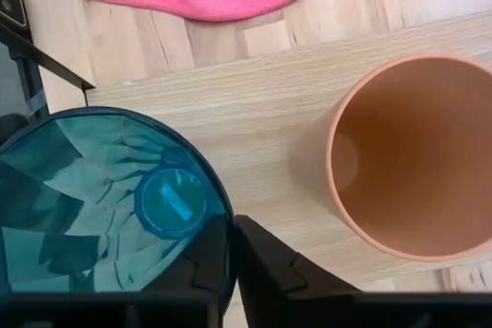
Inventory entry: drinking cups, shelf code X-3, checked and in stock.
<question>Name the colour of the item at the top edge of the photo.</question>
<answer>pink</answer>
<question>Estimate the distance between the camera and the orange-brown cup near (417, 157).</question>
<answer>Roughly 18.3 centimeters.</answer>
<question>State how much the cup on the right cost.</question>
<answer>The photo doesn't show the cup's price, so I can't tell.</answer>
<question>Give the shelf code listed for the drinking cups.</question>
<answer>X-3</answer>
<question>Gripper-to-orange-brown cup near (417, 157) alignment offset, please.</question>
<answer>Jog 11.6 centimeters right and 0.0 centimeters up.</answer>
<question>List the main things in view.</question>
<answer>orange-brown cup, teal suction cup, pink item, wooden surface, black gripper parts</answer>
